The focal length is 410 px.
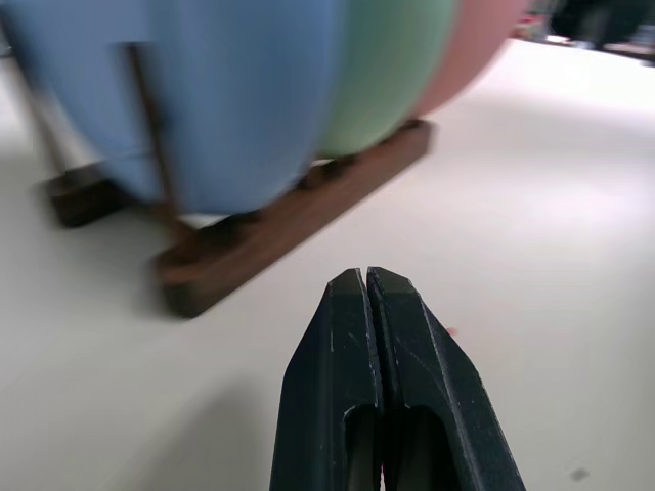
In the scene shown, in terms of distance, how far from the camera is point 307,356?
0.067 metres

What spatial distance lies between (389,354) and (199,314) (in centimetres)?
12.5

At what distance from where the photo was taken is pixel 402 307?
74 millimetres

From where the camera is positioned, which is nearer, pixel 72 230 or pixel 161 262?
pixel 161 262

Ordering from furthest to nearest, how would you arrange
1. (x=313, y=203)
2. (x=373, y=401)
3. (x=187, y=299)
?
(x=313, y=203), (x=187, y=299), (x=373, y=401)

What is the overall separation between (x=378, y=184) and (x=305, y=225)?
0.068 metres

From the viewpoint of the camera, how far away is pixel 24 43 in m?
0.168

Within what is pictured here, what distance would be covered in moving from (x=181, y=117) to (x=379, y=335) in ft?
0.313

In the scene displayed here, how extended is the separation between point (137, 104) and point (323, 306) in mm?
92

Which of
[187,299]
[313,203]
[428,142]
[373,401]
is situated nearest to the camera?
[373,401]

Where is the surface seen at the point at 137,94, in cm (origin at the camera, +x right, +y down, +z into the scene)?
(-5.7, -4.6, 11.9)

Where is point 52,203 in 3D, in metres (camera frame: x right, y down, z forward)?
(-0.143, -0.023, 0.207)

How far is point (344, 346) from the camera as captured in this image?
6.6 centimetres

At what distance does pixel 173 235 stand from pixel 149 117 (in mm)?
55

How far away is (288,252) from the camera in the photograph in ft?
0.681

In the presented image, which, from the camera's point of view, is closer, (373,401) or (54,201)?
(373,401)

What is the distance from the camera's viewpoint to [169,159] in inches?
5.47

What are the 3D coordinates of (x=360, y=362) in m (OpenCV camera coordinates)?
(0.005, 0.018, 0.063)

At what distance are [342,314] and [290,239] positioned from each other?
13.6cm

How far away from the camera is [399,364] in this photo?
2.46 inches

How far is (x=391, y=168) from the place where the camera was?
10.32 inches

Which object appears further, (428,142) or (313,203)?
(428,142)

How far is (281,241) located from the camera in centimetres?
20.1
